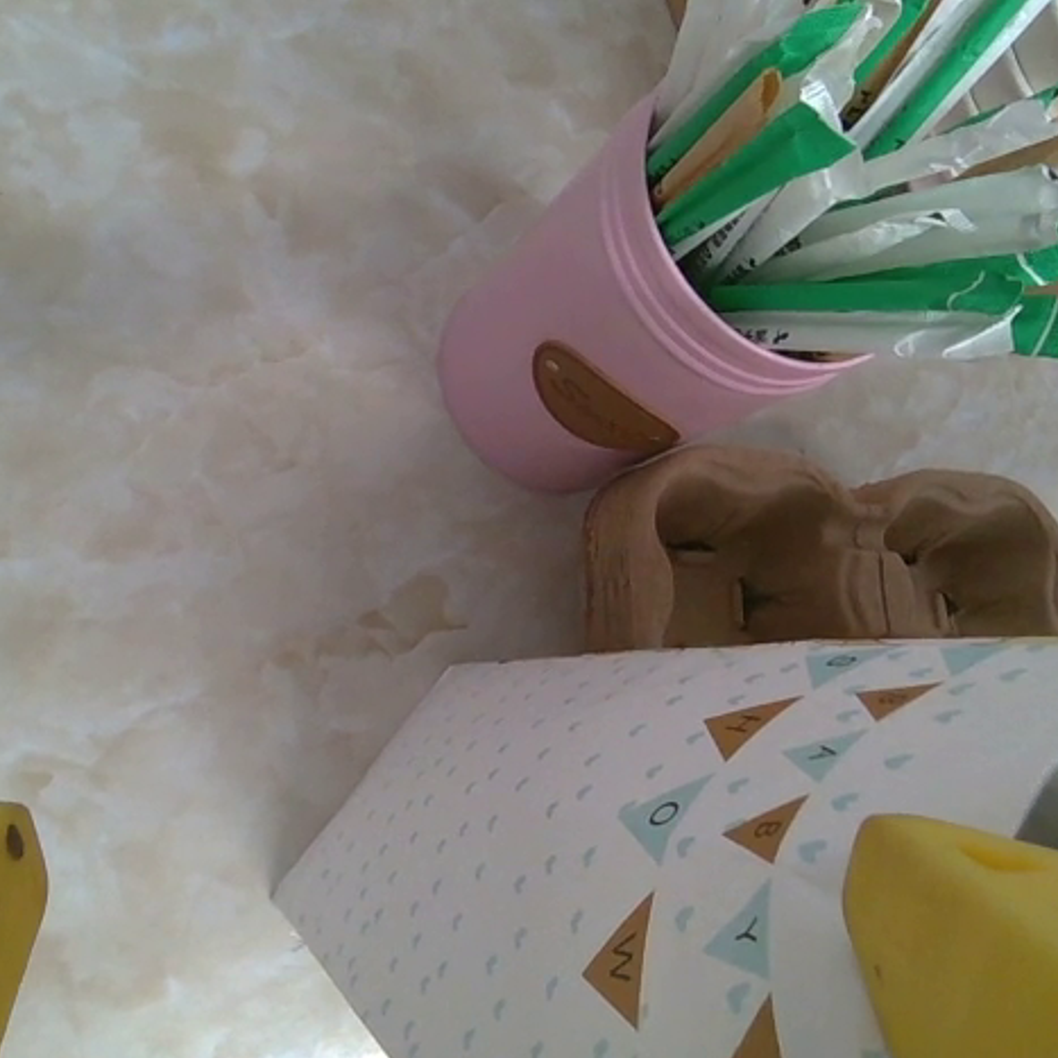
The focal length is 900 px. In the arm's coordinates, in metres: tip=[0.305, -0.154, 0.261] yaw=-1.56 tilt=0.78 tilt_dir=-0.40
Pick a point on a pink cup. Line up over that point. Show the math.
Pink cup: pixel (585, 361)
Spot straight below the gripper: (189, 782)
Offset right in the picture ≈ 0.103 m
Offset up in the picture ≈ 0.134 m
Picture right, in the arm's axes = (cos(yaw), sin(yaw)) = (cos(-1.56), sin(-1.56)) = (0.011, -1.000)
Picture up, in the arm's axes = (-sin(yaw), cos(yaw)) = (1.000, 0.011)
Move = offset right * picture right + offset up * picture up = 0.103 * (0.011, -1.000) + 0.134 * (1.000, 0.011) = (0.135, -0.102) m
New position = tip + move = (0.305, -0.154) + (0.135, -0.102) = (0.440, -0.256) m
Distance to move = sqrt(0.135^2 + (-0.102)^2) = 0.169 m
Already lined up (within 0.02 m)? 0.169 >= 0.02, so no
